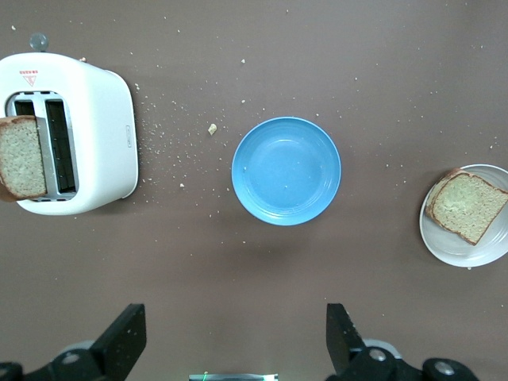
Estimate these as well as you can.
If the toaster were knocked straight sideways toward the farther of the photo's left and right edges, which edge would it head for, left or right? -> right
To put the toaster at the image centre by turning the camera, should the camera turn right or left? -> left
